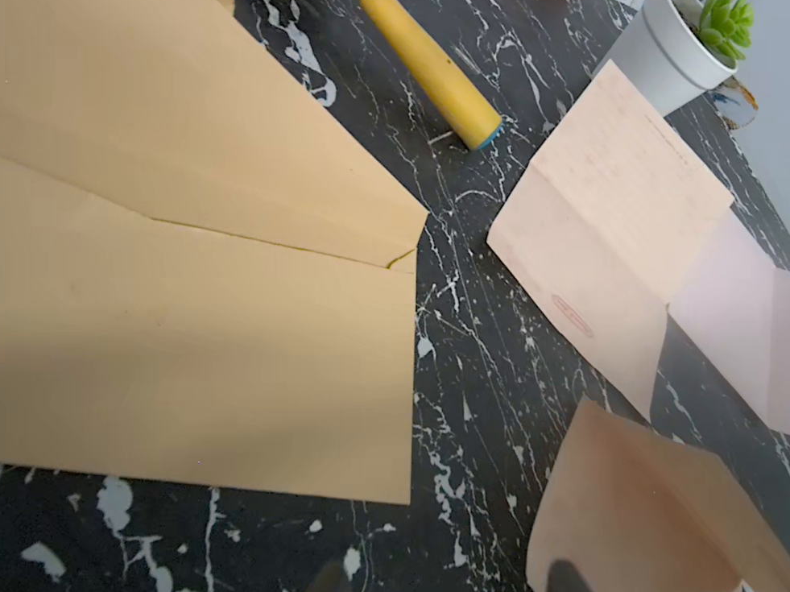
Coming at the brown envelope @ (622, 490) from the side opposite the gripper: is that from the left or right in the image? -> Right
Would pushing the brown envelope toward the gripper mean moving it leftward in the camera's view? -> Yes
